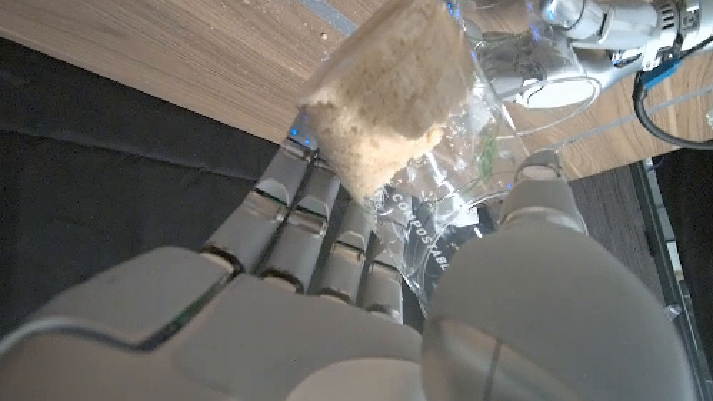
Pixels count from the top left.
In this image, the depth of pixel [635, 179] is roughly 58.7 inches.
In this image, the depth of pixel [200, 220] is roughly 18.5 inches.
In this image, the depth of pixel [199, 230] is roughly 18.3 inches.
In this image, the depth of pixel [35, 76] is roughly 16.0 inches.
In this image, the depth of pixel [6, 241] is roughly 13.8 inches.
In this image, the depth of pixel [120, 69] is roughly 16.7 inches.
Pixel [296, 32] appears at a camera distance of 14.8 inches.
